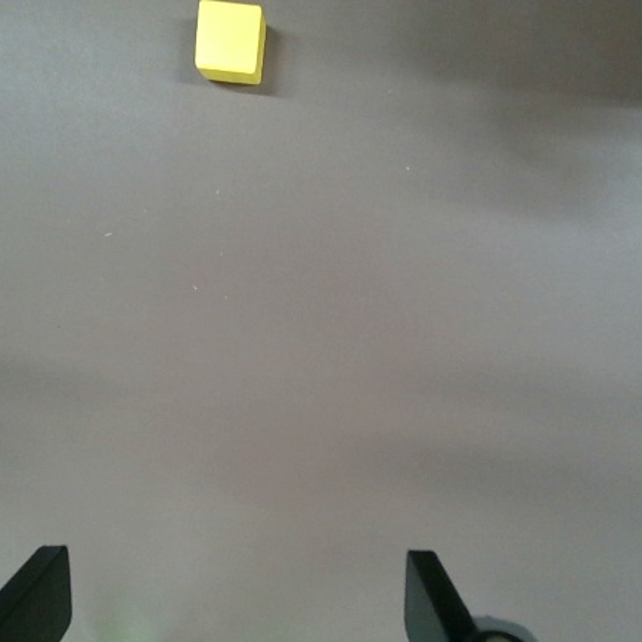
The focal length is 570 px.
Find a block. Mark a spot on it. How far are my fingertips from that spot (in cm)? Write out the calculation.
Where the fingertips would meet: at (243, 564), depth: about 16.4 cm
Block: at (229, 30), depth: about 44.7 cm
Forward = object depth - fingertip depth = 44.7 - 16.4 = 28.3 cm
Right of the fingertips: about -3.0 cm
Down from the fingertips: about -31.7 cm
Straight-line distance = sqrt(forward^2 + right^2 + down^2) = sqrt(28.3^2 + (-3.0)^2 + (-31.7)^2) = 42.6 cm
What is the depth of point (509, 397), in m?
0.569
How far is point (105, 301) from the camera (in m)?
0.564
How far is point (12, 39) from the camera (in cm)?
50.4
